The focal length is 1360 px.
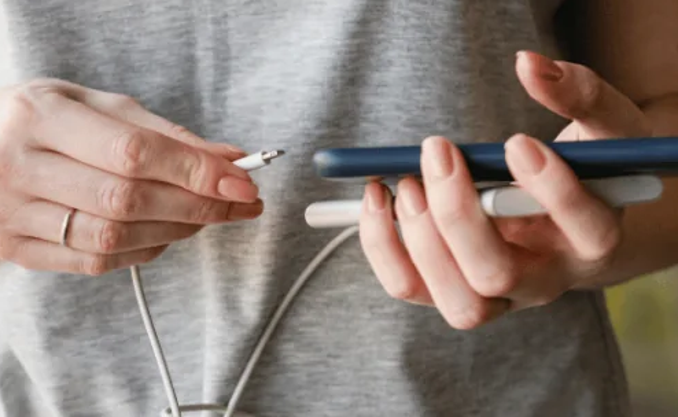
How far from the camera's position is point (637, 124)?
62 centimetres

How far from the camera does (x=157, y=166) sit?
57 cm

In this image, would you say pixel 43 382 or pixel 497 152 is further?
pixel 43 382

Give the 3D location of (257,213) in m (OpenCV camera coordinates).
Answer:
(-0.04, 0.00, 0.62)

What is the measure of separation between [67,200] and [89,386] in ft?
0.48

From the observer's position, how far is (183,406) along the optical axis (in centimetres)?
68

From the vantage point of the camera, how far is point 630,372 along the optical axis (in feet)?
13.6

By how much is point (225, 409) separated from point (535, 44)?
263 mm

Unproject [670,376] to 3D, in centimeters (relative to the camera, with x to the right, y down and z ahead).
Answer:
(100, 51, 413)

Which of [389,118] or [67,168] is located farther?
[389,118]

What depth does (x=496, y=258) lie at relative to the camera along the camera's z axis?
0.56 m

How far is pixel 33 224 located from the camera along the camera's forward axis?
23.8 inches

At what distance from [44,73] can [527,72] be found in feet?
0.91

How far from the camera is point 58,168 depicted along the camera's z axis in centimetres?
59

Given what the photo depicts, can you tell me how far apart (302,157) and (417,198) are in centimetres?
13

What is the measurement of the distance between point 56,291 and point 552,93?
29 centimetres

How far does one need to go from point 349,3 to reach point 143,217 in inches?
6.5

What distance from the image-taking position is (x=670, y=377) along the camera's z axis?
411 centimetres

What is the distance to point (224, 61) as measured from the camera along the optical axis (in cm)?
70

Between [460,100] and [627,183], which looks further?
[460,100]

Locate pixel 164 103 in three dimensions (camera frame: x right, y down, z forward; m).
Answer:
(-0.09, -0.05, 0.70)
